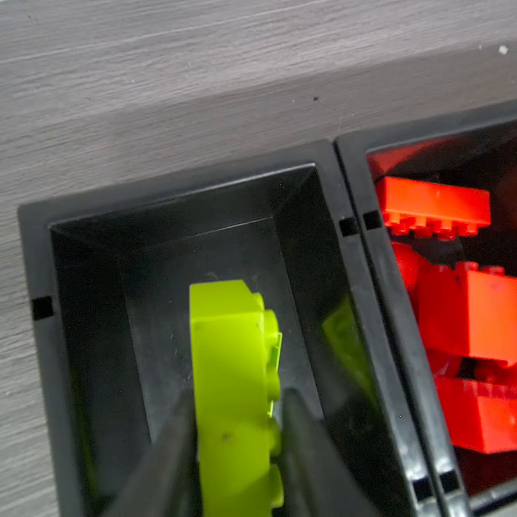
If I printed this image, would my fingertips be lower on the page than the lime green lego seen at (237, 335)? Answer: Yes.
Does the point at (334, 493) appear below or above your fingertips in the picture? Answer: Below.
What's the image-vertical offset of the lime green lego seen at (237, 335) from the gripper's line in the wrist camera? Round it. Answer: 3 cm up.
